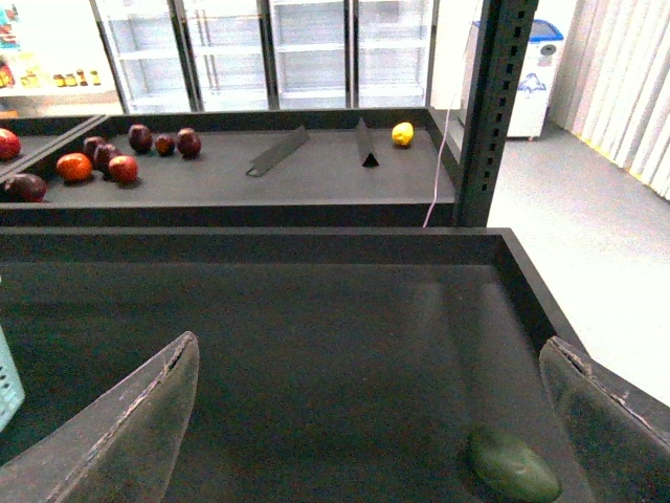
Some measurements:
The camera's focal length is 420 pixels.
The gripper's vertical error to the green fruit located at column 513, row 465, expressed in its own frame, is 332 mm down.
Compared with the fingertips, the green fruit located at column 513, row 465 sits off to the side by 176 mm right.
The approach-axis offset between the TCP and the green fruit located at column 513, row 465 is 187 mm.
